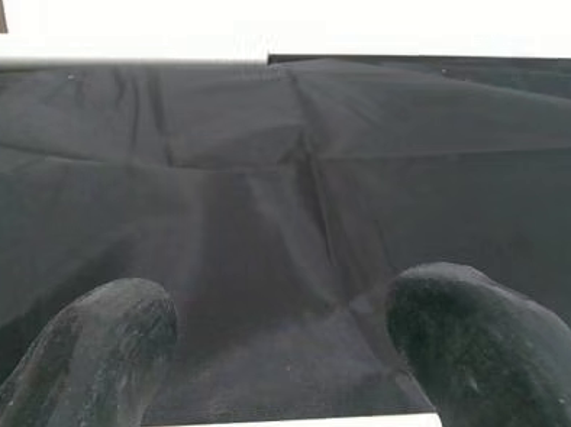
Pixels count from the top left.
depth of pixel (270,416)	192 millimetres
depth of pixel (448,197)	330 millimetres
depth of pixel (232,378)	205 millimetres
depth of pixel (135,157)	346 millimetres
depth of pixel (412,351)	95 millimetres
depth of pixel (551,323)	75 millimetres
